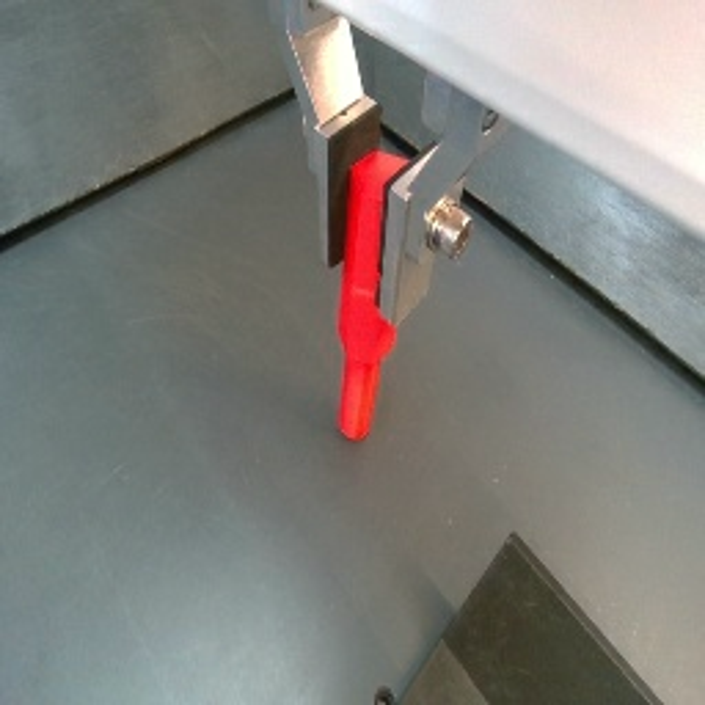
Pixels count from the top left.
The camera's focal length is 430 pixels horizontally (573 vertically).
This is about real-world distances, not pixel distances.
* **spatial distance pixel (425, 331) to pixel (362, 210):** 10.9 centimeters
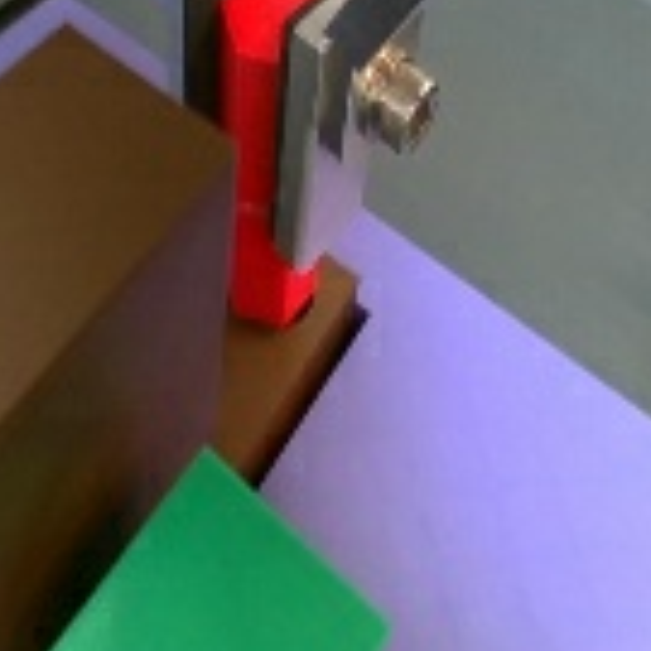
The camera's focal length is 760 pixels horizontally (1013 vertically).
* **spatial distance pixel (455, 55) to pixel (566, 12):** 6.9 centimeters
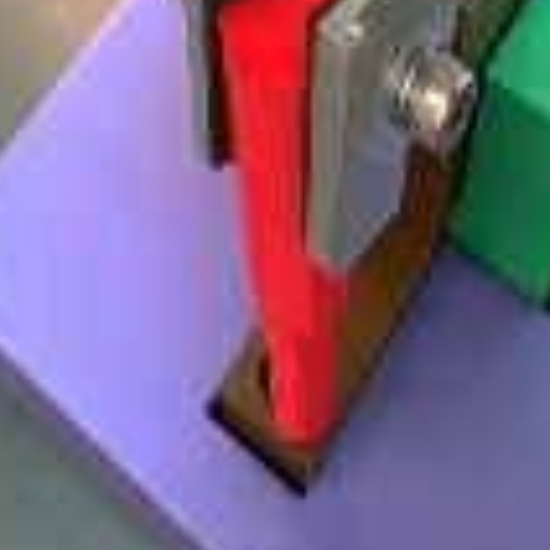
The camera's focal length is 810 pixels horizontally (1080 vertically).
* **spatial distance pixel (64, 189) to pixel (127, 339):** 4.7 centimeters
